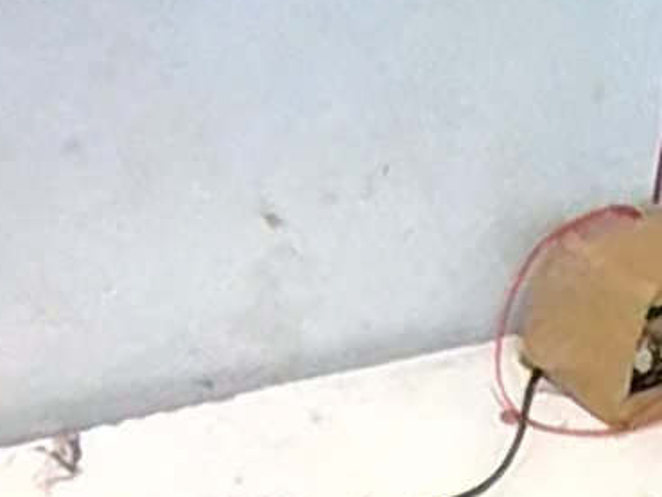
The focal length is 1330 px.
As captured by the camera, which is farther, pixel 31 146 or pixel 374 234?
pixel 374 234

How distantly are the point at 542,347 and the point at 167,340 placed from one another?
7.45 inches

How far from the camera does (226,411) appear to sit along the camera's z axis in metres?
0.645

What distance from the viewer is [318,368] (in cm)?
68.6

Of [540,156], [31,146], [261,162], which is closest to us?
[31,146]

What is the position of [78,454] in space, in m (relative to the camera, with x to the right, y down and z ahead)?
(-0.113, 0.092, 0.604)

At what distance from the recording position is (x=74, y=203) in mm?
586

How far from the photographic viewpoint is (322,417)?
24.87 inches

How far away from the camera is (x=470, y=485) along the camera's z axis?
23.68 inches

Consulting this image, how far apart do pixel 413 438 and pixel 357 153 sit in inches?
5.40

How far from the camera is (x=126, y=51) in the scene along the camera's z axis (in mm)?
571

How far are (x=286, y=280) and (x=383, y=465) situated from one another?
0.339ft

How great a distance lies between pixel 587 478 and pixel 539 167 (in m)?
0.171

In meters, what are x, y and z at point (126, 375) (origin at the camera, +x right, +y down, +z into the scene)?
(-0.095, 0.059, 0.627)

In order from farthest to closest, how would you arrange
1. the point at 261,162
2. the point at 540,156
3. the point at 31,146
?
the point at 540,156 → the point at 261,162 → the point at 31,146

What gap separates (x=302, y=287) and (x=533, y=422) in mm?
130

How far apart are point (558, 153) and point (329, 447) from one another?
202mm

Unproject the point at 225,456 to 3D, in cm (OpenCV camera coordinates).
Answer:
(-4.8, 9.4, 61.1)

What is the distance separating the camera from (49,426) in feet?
2.046

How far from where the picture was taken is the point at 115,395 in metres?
0.631

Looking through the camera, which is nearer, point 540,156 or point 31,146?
point 31,146

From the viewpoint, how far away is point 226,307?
2.086ft
